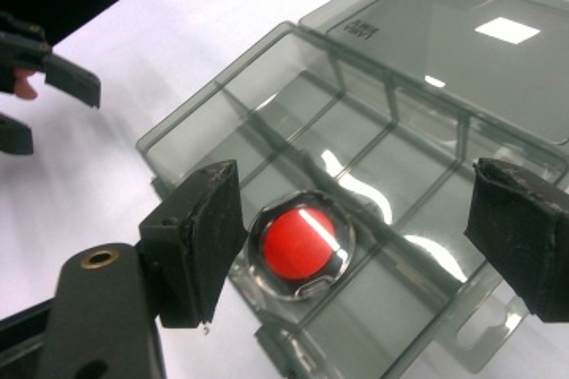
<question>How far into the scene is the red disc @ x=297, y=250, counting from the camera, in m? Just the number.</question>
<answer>0.183</answer>
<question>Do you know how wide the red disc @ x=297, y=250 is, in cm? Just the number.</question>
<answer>3.9</answer>
